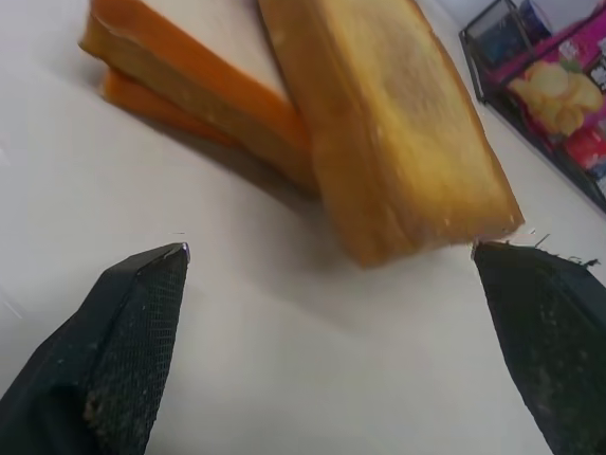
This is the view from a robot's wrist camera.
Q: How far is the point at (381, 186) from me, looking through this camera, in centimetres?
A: 11 centimetres
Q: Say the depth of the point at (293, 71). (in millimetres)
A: 129 millimetres
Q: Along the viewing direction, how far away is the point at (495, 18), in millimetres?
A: 536 millimetres
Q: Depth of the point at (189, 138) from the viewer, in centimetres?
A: 15 centimetres
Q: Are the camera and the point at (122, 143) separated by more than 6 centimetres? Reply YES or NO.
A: YES
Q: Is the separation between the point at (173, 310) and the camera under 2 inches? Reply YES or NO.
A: NO
